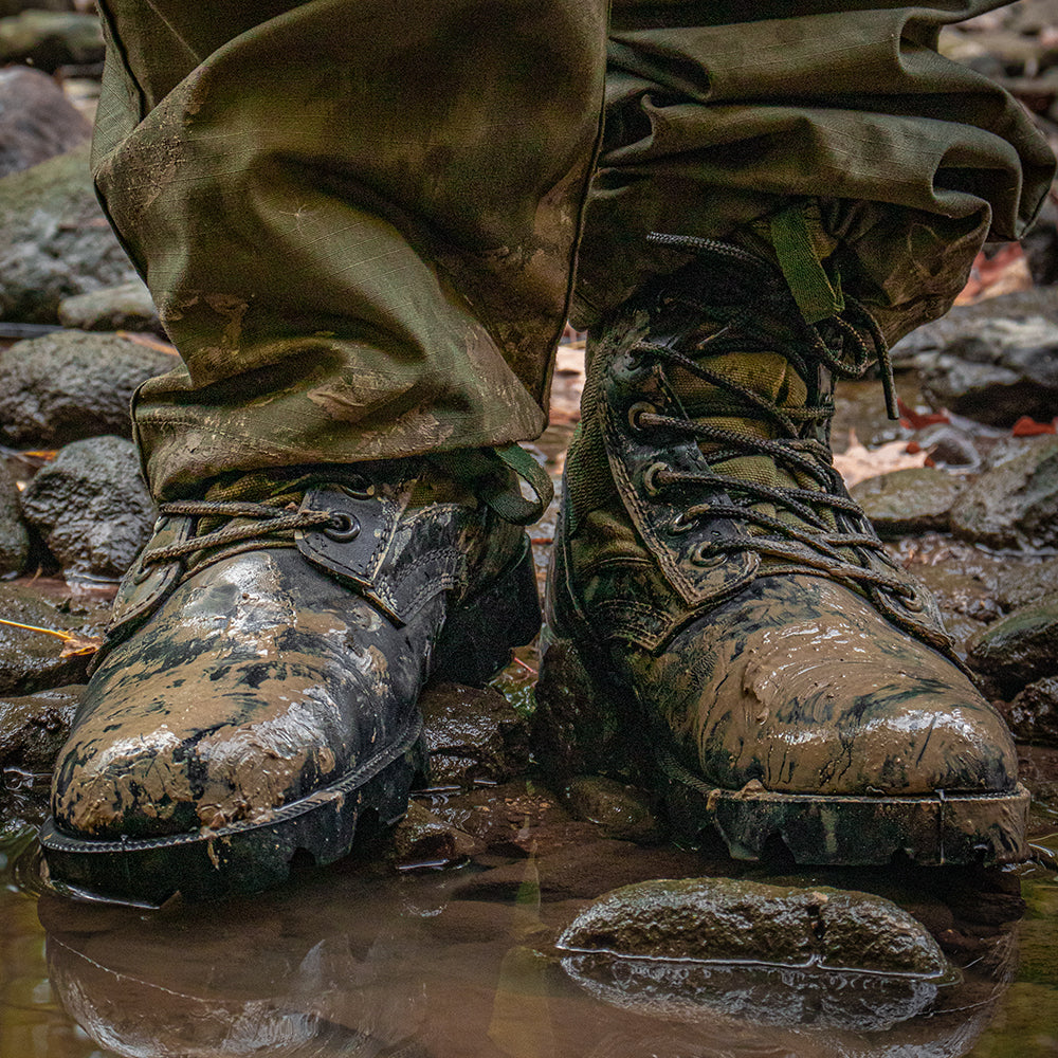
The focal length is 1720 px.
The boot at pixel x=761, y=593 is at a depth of 542 millimetres.
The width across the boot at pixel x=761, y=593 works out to 118 millimetres.
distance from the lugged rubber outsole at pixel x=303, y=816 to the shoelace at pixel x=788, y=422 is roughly 236 millimetres
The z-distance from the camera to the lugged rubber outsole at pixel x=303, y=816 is 461 millimetres.
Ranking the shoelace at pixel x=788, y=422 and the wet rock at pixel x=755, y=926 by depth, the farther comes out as the shoelace.
